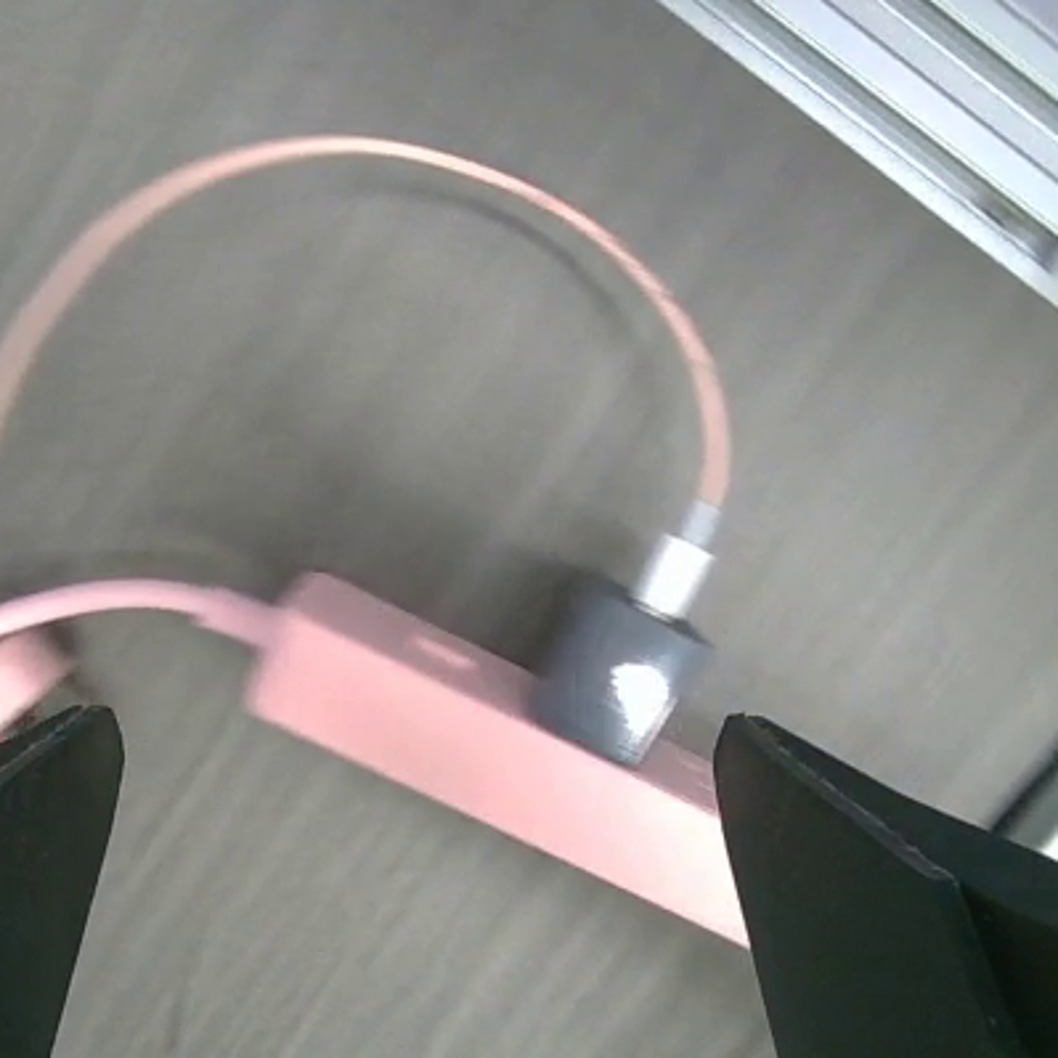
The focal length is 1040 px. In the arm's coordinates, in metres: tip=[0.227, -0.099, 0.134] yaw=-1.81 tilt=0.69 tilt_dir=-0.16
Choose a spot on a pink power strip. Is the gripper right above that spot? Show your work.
Pink power strip: pixel (364, 680)
Spot straight below the gripper: (450, 593)
Error right in the picture: about -0.017 m
Error up in the picture: about -0.012 m
Picture right, in the arm's axes = (cos(yaw), sin(yaw)) = (cos(-1.81), sin(-1.81)) = (-0.237, -0.972)
Picture up, in the arm's axes = (-sin(yaw), cos(yaw)) = (0.972, -0.237)
Move = error right * picture right + error up * picture up = -0.017 * (-0.237, -0.972) + (-0.012) * (0.972, -0.237) = (-0.008, 0.019) m
Goal = tip + move = (0.227, -0.099) + (-0.008, 0.019) = (0.219, -0.080) m
Distance to move = sqrt((-0.008)^2 + 0.019^2) = 0.021 m
Lined up (within 0.02 m)? 0.021 >= 0.02, so no
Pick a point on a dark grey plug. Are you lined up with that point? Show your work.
Dark grey plug: pixel (619, 666)
Spot straight below the gripper: (450, 593)
Error right in the picture: about 0.039 m
Error up in the picture: about -0.009 m
Picture right, in the arm's axes = (cos(yaw), sin(yaw)) = (cos(-1.81), sin(-1.81)) = (-0.237, -0.972)
Picture up, in the arm's axes = (-sin(yaw), cos(yaw)) = (0.972, -0.237)
Move = error right * picture right + error up * picture up = 0.039 * (-0.237, -0.972) + (-0.009) * (0.972, -0.237) = (-0.018, -0.036) m
Goal = tip + move = (0.227, -0.099) + (-0.018, -0.036) = (0.209, -0.135) m
Distance to move = sqrt((-0.018)^2 + (-0.036)^2) = 0.040 m
Lined up (within 0.02 m)? 0.040 >= 0.02, so no
